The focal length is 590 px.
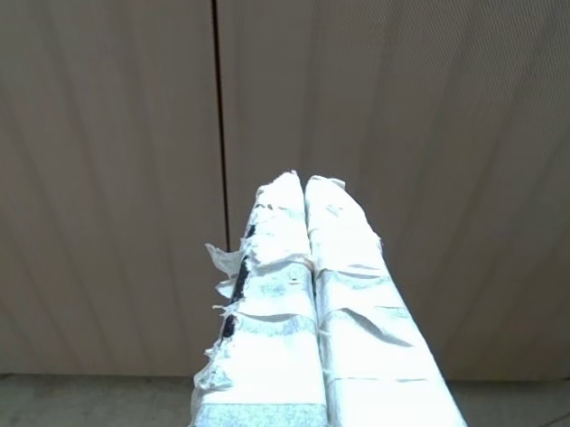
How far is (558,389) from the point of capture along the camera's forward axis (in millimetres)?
758

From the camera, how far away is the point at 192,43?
332mm

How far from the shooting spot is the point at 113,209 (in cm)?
44.4

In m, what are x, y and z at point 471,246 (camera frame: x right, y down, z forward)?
(0.154, 0.028, 0.493)

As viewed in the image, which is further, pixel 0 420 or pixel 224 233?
pixel 0 420

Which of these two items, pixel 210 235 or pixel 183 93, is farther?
pixel 210 235

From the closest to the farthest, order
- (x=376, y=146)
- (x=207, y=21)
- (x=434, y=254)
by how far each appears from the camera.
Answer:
(x=207, y=21) → (x=376, y=146) → (x=434, y=254)

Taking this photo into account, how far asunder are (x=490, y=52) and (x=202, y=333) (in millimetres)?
395

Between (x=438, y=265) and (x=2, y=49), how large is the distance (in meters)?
0.375

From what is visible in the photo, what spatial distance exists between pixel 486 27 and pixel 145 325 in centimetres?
42.1

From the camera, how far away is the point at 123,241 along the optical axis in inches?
18.81

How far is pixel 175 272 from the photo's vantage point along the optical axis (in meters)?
0.513

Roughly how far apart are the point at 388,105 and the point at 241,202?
135mm

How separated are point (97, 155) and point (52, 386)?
44.0cm

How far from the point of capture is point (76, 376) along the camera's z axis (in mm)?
726

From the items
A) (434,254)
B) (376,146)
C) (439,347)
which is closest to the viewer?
(376,146)

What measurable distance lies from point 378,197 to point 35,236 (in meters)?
0.278

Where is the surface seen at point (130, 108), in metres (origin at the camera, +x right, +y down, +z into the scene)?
(-0.099, -0.066, 0.369)

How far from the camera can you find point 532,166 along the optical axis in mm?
419

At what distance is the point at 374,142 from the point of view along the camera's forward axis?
39.8 cm

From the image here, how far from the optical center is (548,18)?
0.328m

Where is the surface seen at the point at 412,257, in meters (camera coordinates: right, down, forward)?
(0.107, 0.038, 0.503)

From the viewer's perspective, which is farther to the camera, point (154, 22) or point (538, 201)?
point (538, 201)
